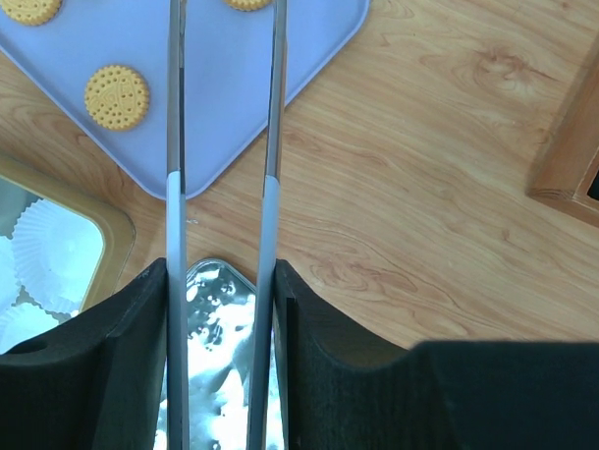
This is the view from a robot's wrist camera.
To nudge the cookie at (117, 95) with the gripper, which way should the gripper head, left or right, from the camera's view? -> left
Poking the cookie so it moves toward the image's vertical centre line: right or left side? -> left
